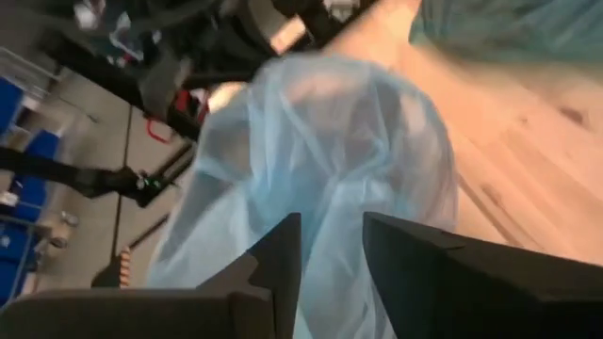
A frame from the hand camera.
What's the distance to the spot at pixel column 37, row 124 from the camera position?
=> Approx. 4.243 m.
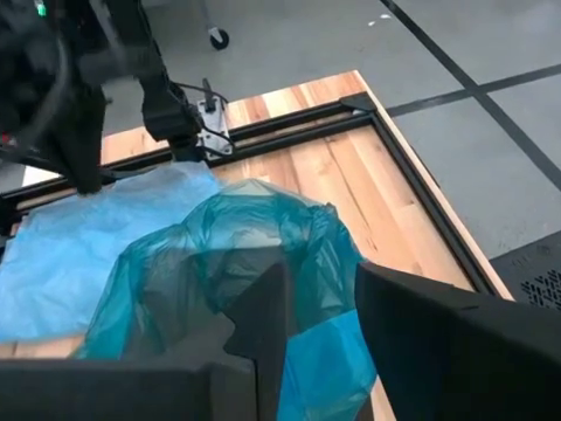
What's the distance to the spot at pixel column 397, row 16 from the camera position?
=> Approx. 2.467 m.
